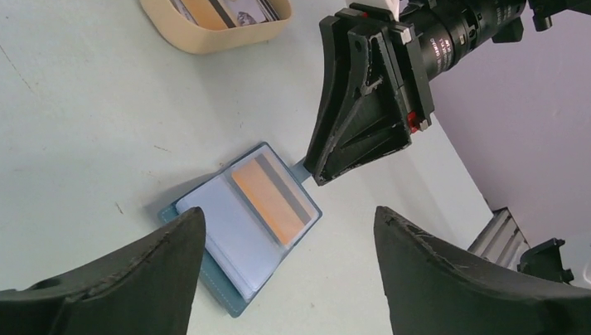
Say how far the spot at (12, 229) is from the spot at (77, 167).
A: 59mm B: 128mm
A
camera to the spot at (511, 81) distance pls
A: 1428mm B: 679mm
B
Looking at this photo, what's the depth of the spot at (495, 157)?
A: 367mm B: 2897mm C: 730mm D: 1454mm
C
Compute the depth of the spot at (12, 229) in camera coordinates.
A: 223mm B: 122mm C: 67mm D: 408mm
A
